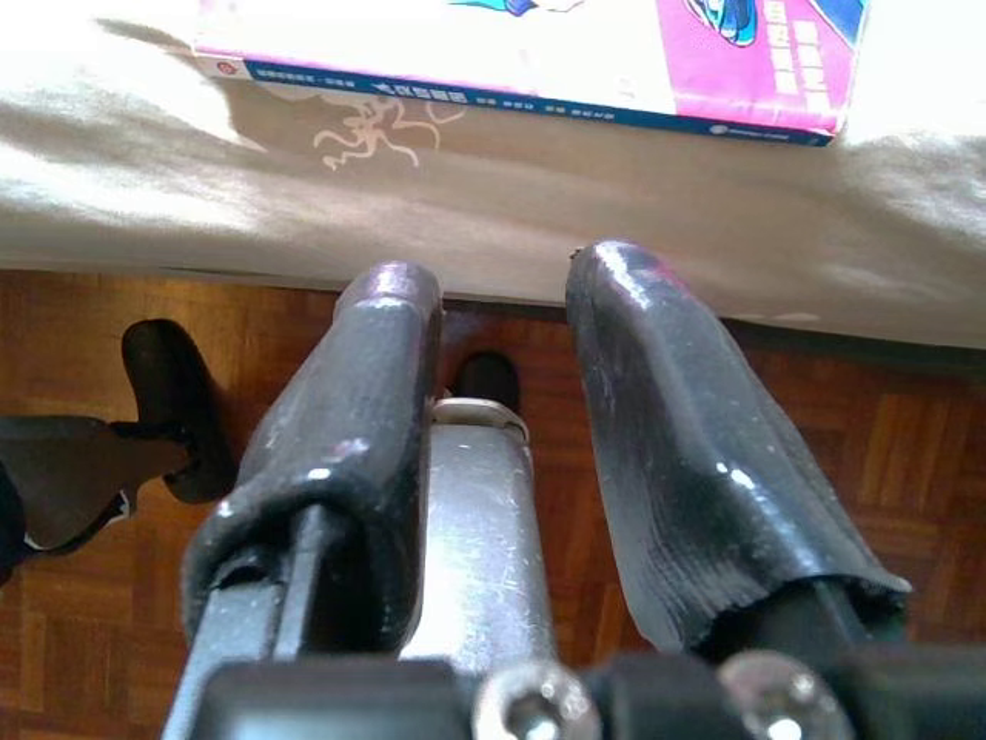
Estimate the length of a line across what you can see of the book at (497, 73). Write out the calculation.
Actual size ≈ 22.7 cm
Endpoints: (217, 73), (855, 73)
Apparent size = 855 - 217 = 638 px
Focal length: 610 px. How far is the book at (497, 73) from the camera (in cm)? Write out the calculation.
Depth = focal length · actual size / apparent size = 610 · 22.7 / 638 = 21.7 cm
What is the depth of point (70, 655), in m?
0.78
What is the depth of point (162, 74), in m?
0.23
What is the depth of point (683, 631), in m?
0.07
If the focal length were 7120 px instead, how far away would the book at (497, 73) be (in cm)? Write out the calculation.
Depth = focal length · actual size / apparent size = 7120 · 22.7 / 638 = 253.3 cm
